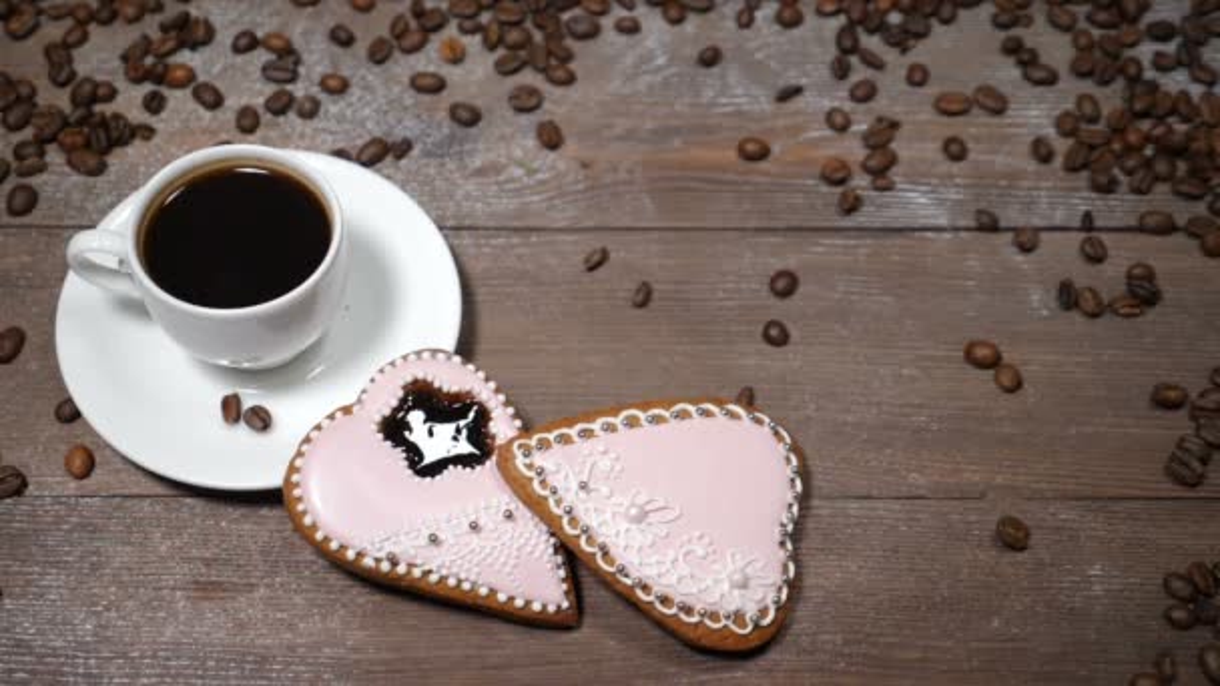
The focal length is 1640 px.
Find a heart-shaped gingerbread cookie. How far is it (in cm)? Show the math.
Position in the image: (673, 512)
Endpoints: (532, 432), (793, 580)
Size in pixels = sqrt((793 - 532)**2 + (580 - 432)**2) = 300 px
Real size ~ 10.1 cm
Depth = focal length * real size / size in pixels = 1640 * 10.1 / 300 = 55.2 cm
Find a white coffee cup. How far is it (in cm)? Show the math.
Position in the image: (213, 323)
Endpoints: (75, 235), (340, 303)
Size in pixels = sqrt((340 - 75)**2 + (303 - 235)**2) = 274 px
Real size ~ 9.0 cm
Depth = focal length * real size / size in pixels = 1640 * 9.0 / 274 = 53.9 cm
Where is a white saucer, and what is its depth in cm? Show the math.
Position in the image: (293, 394)
Endpoints: (93, 426), (450, 261)
Size in pixels = sqrt((450 - 93)**2 + (426 - 261)**2) = 393 px
Real size ~ 13.8 cm
Depth = focal length * real size / size in pixels = 1640 * 13.8 / 393 = 57.6 cm
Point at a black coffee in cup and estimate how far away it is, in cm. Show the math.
Position in the image: (235, 237)
Endpoints: (141, 251), (330, 221)
Size in pixels = sqrt((330 - 141)**2 + (251 - 221)**2) = 191 px
Real size ~ 6.4 cm
Depth = focal length * real size / size in pixels = 1640 * 6.4 / 191 = 55.0 cm
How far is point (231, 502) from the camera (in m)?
0.592
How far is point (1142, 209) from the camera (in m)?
0.671
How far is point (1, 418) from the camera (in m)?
0.606
